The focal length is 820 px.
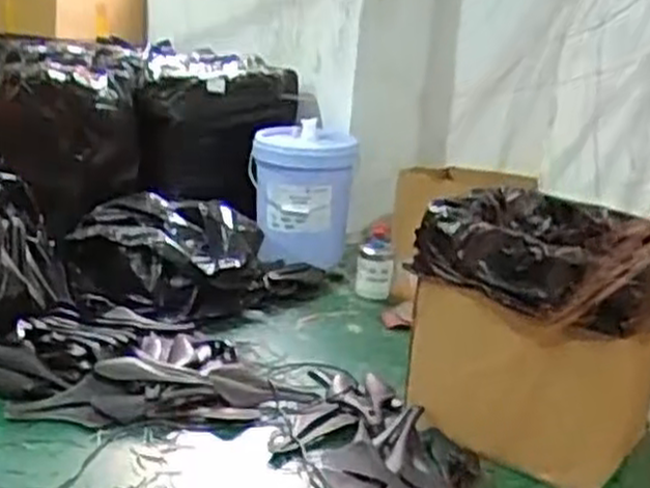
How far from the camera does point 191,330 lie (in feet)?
5.80

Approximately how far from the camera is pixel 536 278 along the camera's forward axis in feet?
4.26

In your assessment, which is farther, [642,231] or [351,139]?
[351,139]

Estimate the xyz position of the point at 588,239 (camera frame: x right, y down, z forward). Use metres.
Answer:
(0.473, -0.008, 1.532)

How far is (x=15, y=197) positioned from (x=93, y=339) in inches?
18.01

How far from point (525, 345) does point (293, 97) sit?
108.0cm

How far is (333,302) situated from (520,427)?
73.4cm

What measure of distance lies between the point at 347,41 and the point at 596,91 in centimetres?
85.1

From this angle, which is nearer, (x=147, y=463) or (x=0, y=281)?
(x=147, y=463)

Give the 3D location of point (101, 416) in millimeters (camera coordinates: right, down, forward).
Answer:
(-403, 311, 1440)

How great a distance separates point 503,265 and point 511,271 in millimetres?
16

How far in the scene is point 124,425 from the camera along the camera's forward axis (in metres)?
1.43

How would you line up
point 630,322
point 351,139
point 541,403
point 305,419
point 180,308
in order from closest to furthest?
point 630,322, point 541,403, point 305,419, point 180,308, point 351,139

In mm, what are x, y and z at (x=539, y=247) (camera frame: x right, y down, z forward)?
(327, 6, 1295)

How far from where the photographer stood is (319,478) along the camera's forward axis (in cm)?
134.2

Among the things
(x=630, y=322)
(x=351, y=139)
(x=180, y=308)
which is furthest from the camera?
(x=351, y=139)

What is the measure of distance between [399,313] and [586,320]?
0.66 m

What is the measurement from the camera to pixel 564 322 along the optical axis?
1.31m

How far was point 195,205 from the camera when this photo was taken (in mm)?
1933

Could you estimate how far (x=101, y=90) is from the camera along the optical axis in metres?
2.07

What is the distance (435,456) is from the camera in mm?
1411

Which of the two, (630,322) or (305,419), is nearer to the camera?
(630,322)

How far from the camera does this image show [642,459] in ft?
4.86
